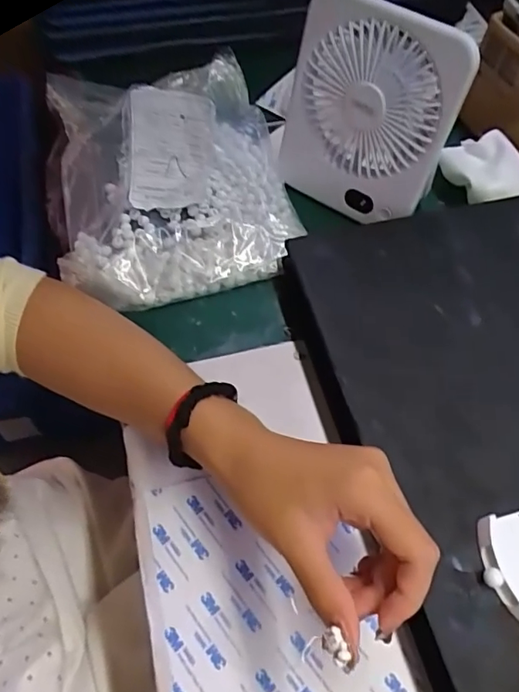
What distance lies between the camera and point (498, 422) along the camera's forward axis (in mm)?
339

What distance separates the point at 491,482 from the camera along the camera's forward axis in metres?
0.316

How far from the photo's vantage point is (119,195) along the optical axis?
0.482 metres

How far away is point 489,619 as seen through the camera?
28.3cm

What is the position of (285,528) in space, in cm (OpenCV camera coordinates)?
(1.3, 9.0, 26.1)

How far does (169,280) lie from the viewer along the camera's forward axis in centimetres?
42.9

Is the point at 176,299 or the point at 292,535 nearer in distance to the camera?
the point at 292,535

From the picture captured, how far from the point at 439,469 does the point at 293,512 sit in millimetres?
115

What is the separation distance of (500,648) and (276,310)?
27.0cm

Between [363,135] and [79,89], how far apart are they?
0.931 ft

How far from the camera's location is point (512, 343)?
0.370m

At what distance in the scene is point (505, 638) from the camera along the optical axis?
10.95 inches

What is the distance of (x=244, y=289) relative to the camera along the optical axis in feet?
1.442

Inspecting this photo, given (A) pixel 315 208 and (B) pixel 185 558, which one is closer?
(B) pixel 185 558

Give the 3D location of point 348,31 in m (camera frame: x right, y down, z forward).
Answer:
(0.070, -0.248, 0.416)

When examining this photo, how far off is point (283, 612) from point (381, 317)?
0.210 metres

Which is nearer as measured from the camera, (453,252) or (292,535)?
(292,535)

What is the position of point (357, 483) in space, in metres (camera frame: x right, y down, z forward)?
(0.047, 0.066, 0.252)

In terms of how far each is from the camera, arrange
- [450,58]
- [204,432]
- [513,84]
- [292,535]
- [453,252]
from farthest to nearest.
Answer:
[513,84] > [453,252] > [450,58] > [204,432] > [292,535]

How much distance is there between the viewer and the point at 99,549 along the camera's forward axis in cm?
51.1

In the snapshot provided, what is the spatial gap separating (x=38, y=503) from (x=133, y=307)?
0.765 ft

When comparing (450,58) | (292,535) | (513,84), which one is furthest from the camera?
(513,84)

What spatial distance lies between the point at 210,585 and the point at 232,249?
0.826 ft
